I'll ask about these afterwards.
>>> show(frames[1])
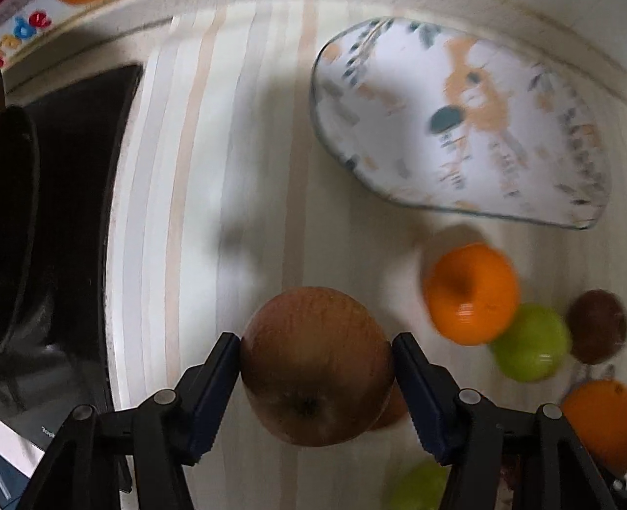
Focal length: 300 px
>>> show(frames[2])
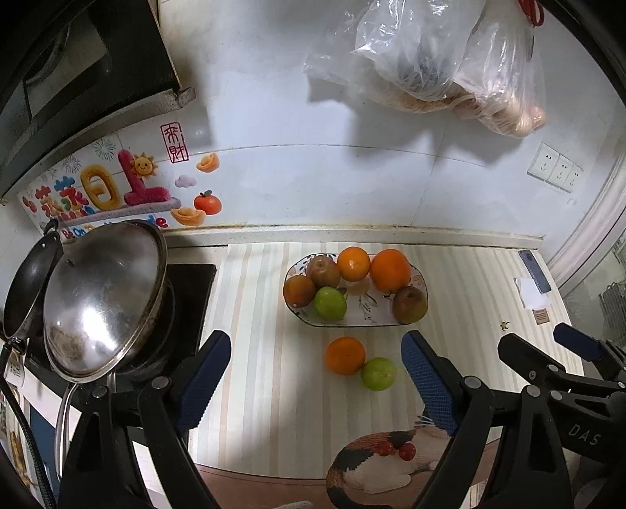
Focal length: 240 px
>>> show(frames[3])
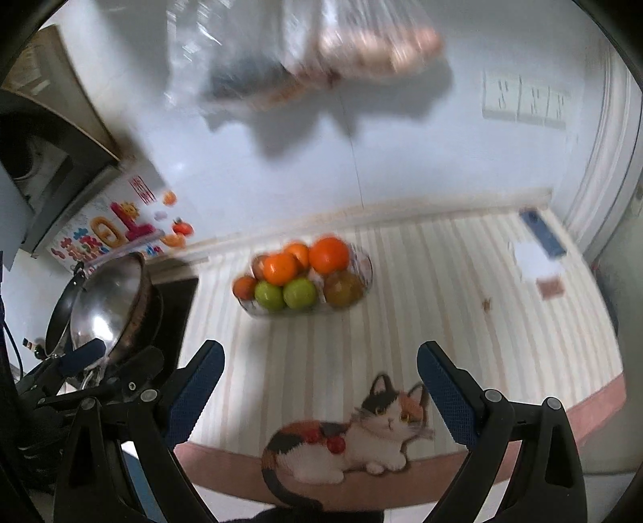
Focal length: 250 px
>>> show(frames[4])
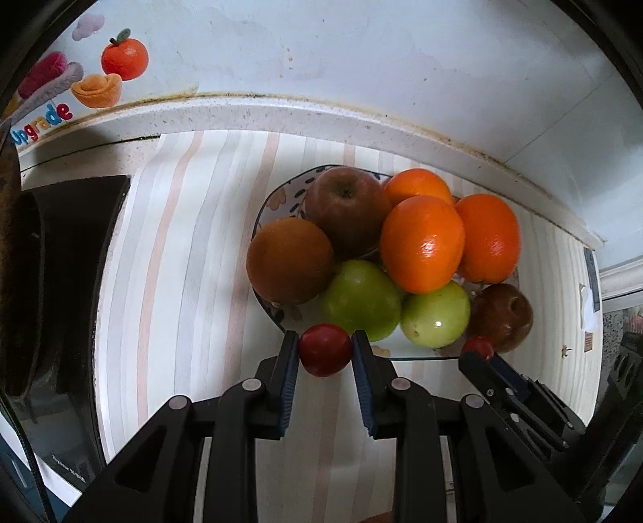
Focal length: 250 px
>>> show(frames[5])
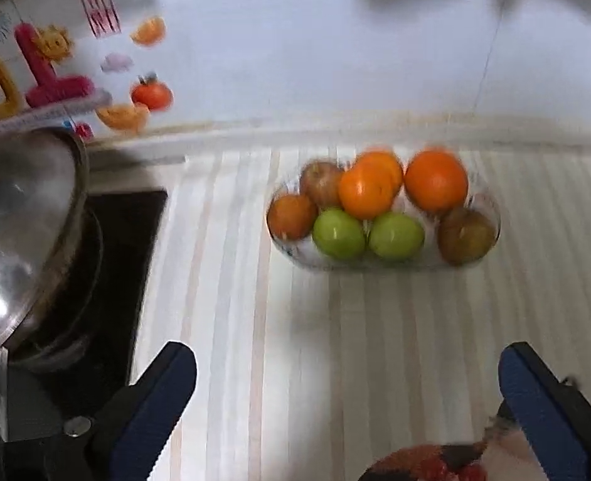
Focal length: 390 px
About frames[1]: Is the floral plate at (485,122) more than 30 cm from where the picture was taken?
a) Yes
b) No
b
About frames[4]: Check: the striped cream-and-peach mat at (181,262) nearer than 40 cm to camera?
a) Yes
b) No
a
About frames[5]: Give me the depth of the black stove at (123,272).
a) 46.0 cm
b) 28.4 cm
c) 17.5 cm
a
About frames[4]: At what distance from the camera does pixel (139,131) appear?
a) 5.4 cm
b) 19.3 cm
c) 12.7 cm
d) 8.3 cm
b
